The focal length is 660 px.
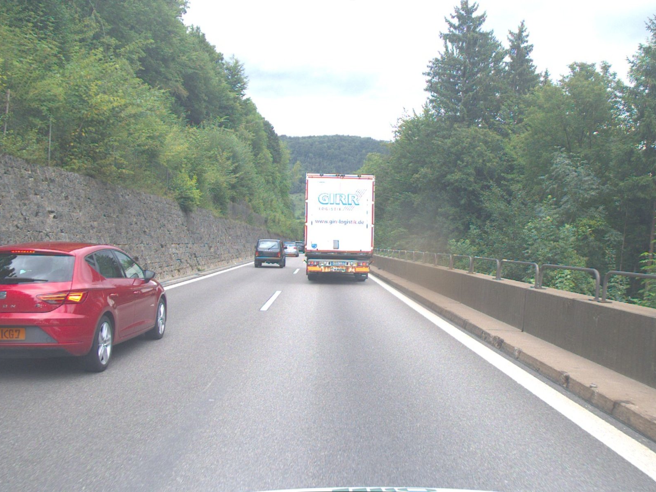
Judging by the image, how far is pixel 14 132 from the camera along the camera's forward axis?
15.5m

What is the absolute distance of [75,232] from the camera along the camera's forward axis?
666 inches

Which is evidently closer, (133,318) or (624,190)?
(133,318)

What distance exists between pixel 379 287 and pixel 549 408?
17.3 meters

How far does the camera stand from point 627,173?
29.1 m

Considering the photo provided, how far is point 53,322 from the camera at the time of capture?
6.23 metres

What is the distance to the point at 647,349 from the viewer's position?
6910 millimetres

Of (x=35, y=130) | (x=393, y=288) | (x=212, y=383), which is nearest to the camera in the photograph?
(x=212, y=383)

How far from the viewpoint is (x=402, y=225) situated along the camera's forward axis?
252 ft

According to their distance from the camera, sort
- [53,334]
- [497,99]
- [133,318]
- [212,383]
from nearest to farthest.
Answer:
[53,334] → [212,383] → [133,318] → [497,99]

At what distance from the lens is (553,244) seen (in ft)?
83.0

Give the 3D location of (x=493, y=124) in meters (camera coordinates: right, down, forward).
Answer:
(13.17, -9.22, 52.33)

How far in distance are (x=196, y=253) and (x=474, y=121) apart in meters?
30.1

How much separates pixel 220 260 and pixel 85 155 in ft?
65.6

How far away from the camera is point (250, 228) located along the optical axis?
59.5 meters

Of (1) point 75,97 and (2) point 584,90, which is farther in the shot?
(2) point 584,90

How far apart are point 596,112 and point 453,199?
57.3 ft

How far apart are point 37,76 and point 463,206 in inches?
1465

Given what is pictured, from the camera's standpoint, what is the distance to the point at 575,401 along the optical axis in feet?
21.4

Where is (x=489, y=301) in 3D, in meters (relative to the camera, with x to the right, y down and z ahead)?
(3.36, 1.11, 13.71)

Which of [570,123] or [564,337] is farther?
[570,123]

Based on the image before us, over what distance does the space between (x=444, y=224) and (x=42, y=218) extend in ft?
115

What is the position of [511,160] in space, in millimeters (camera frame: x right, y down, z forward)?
(12837, -5652, 45824)
